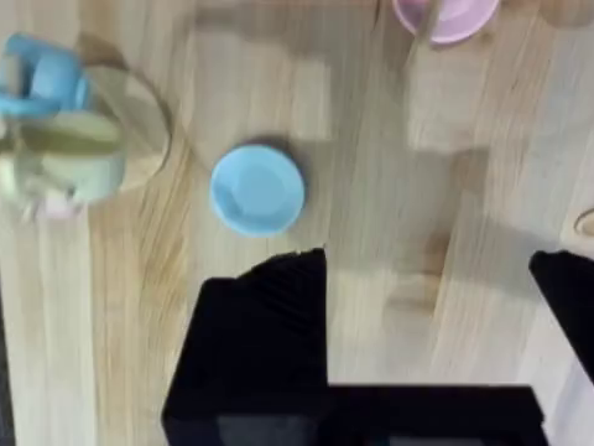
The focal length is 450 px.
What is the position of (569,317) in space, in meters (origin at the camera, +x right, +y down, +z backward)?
(0.105, 0.036, -0.166)

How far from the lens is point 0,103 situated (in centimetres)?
25.1

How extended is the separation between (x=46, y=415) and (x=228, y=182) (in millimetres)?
329

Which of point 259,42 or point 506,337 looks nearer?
point 259,42

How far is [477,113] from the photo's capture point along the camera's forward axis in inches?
13.88

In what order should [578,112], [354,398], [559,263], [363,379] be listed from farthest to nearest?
[363,379]
[578,112]
[559,263]
[354,398]

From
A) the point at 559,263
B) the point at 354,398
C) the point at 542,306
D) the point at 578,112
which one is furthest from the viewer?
the point at 542,306

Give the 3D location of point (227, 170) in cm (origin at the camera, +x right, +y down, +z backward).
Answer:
(-5.7, -4.4, -37.9)

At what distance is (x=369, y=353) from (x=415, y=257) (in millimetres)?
107

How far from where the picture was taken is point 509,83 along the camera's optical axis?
0.344m

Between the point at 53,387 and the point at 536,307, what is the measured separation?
48.1 cm

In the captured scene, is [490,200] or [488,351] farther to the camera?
[488,351]

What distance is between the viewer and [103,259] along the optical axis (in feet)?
1.401

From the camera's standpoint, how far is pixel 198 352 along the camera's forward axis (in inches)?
5.27

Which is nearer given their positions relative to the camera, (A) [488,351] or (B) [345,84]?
(B) [345,84]

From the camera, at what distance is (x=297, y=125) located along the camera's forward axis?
37.1cm

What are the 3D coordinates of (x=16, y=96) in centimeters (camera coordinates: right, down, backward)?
(-15.2, -6.9, -25.7)

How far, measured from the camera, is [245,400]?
11.6 cm

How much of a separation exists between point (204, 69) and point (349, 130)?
0.411ft

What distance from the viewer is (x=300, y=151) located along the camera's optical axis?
37.8 cm

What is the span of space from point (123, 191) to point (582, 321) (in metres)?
0.359

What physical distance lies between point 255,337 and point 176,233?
0.291 metres

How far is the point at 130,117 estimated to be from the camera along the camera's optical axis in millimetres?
375
